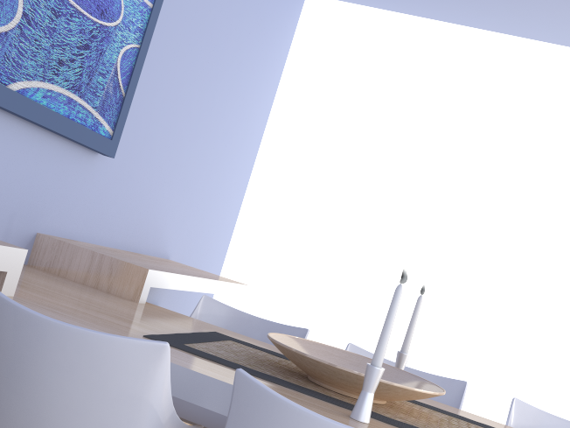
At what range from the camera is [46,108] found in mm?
2507

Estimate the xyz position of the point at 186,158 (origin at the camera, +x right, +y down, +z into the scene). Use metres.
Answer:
(-0.49, -0.28, 3.88)

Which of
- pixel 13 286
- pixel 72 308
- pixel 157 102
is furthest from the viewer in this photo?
pixel 157 102

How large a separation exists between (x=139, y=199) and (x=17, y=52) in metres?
1.27

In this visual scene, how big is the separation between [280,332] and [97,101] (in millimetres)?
1087

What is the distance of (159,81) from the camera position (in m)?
3.38

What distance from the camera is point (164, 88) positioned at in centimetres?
344

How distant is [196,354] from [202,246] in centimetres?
257

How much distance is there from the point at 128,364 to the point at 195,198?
9.01 ft

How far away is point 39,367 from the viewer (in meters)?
1.43

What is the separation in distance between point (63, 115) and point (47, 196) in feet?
1.10

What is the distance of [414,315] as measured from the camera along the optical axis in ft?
7.97

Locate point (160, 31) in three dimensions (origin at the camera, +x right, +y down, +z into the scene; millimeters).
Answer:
(-523, -764, 3258)

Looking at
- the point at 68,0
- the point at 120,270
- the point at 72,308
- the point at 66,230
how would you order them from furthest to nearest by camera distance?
1. the point at 66,230
2. the point at 120,270
3. the point at 68,0
4. the point at 72,308

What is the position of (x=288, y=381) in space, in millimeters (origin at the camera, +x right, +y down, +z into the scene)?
(7, 415, 1916)

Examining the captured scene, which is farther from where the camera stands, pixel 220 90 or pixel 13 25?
pixel 220 90

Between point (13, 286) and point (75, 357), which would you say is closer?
point (75, 357)

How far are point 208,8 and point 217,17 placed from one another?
128 millimetres

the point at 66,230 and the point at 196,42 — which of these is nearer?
the point at 66,230

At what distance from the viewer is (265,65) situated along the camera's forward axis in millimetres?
4611

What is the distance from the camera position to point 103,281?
2689mm

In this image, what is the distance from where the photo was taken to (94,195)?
10.2ft

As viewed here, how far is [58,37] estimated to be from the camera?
2.47m
